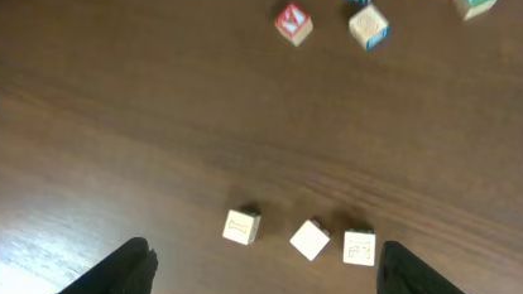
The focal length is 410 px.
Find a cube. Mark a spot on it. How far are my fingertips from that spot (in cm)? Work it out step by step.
Where the fingertips would meet: pixel (260, 261), depth ≈ 9.5 cm
Cube: pixel (311, 237), depth ≈ 42.0 cm
Ahead = object depth - fingertip depth = 42.0 - 9.5 = 32.5 cm
Right of the fingertips ≈ 5.1 cm
Down from the fingertips ≈ 9.5 cm
Total distance = √(ahead² + right² + down²) = √(32.5² + 5.1² + 9.5²) = 34.2 cm
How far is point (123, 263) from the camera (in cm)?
7.9
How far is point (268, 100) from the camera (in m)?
0.49
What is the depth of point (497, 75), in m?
0.43
